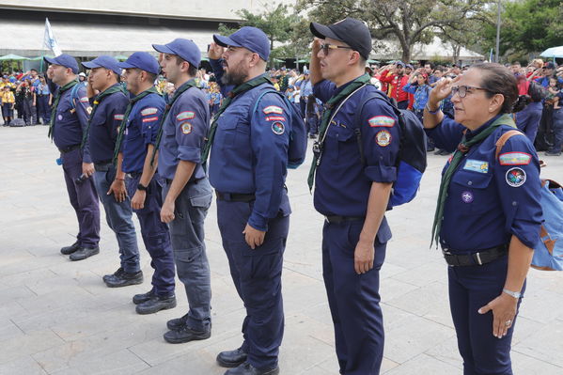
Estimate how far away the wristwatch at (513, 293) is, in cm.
222.5
